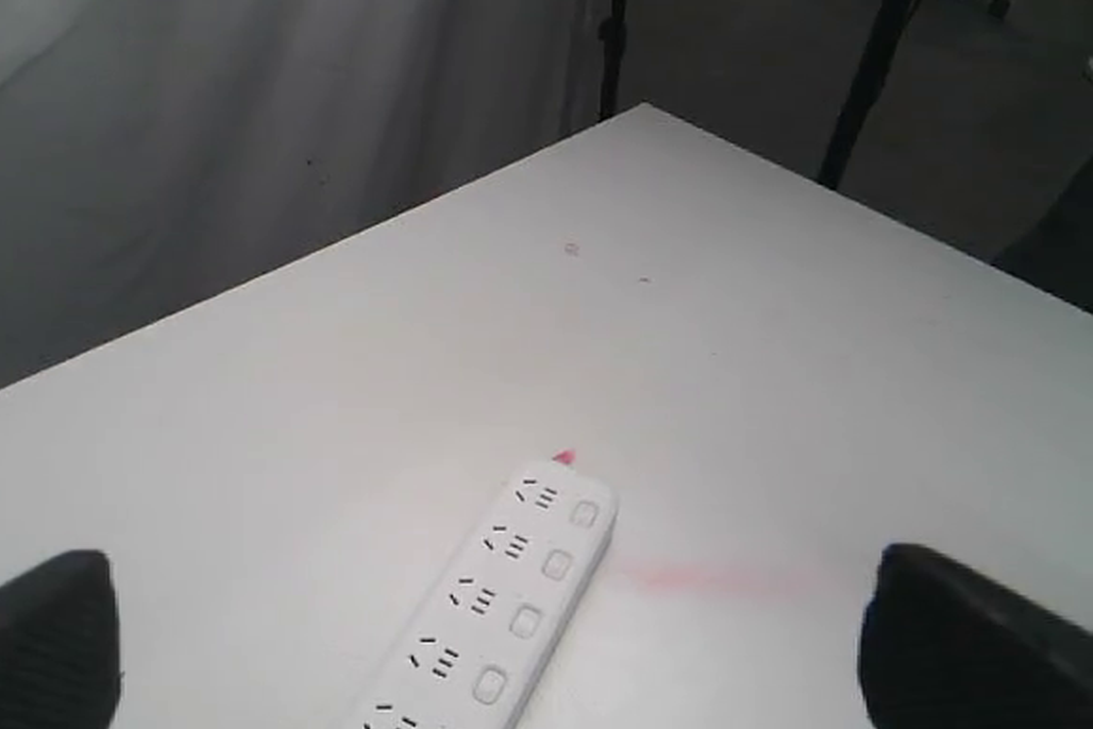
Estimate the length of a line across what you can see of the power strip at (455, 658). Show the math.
Physical size: about 7.2 cm
Edges: (405, 631), (527, 698)
Apparent size = sqrt((527 - 405)^2 + (698 - 631)^2) = 139 px
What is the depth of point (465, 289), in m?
0.775
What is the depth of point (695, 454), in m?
0.648
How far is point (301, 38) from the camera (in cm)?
114.1
